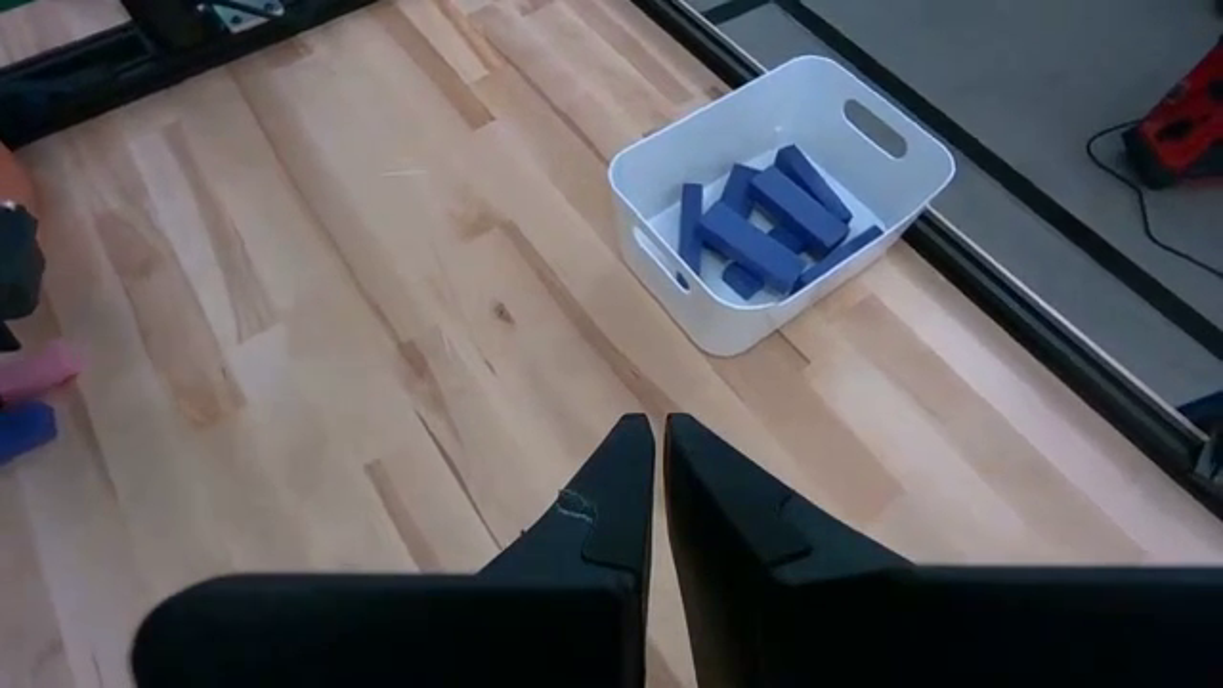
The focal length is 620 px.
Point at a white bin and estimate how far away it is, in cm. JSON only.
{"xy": [784, 111], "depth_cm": 45.7}
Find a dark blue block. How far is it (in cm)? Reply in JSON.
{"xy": [795, 211], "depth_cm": 43.3}
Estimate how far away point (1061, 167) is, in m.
1.602
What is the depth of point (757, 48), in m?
1.810
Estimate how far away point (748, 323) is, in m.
0.369
